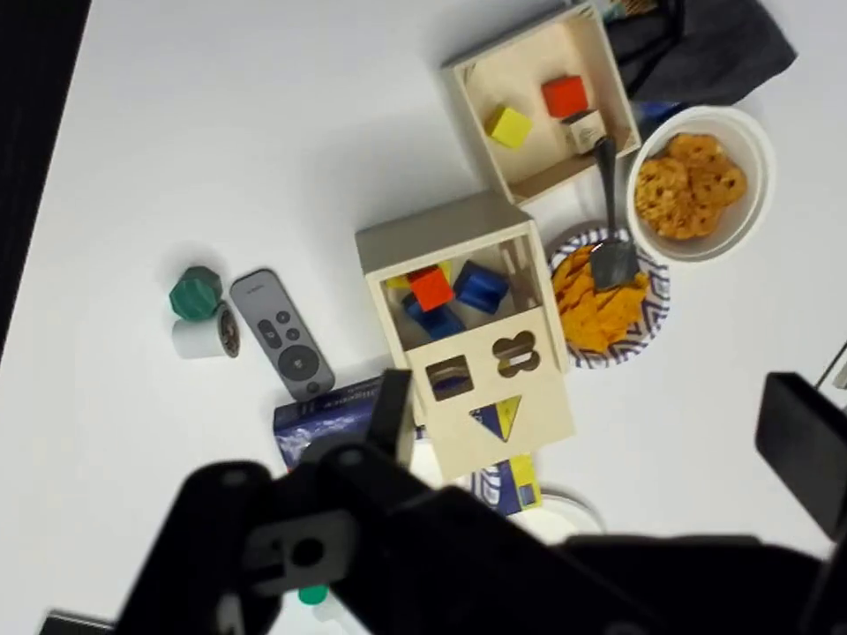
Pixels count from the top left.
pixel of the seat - Not visible.
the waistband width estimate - Not in this picture.
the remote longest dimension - 13.9 cm.
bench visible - False.
